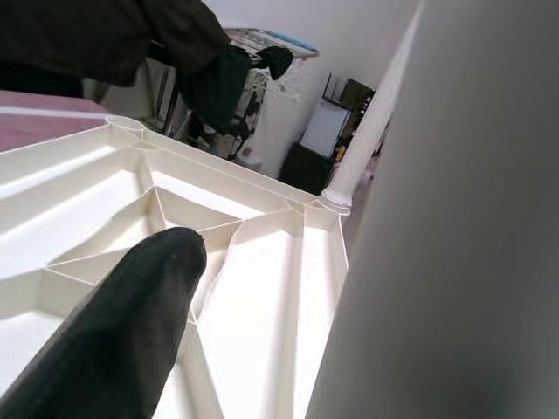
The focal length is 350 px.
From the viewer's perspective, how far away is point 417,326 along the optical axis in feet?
0.17

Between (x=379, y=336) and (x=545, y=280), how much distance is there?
25 millimetres

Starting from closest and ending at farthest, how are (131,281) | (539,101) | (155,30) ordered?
(539,101), (131,281), (155,30)

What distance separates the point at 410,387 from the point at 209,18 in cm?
94.2

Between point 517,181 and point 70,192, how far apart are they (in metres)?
0.32

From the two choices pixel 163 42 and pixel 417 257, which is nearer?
pixel 417 257

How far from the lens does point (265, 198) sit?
0.42 meters

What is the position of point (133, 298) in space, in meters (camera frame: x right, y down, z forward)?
(-0.027, 0.018, 0.065)

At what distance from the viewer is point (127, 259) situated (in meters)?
0.08

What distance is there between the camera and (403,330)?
2.04 inches

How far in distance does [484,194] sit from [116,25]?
36.49 inches

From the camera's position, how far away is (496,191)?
0.04 metres

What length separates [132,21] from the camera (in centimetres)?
79.3

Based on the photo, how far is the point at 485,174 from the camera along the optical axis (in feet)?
0.13

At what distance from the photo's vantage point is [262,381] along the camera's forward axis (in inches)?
7.84

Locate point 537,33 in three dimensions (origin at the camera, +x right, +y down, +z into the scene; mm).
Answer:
(26, -17, 35)

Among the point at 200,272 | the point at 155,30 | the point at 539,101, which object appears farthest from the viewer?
the point at 155,30

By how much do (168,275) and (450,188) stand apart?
0.06 meters

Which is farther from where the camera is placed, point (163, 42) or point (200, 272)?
point (163, 42)

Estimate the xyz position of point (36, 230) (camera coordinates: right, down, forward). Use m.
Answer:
(-0.167, 0.019, 0.239)

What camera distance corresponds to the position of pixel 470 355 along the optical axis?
0.05 meters
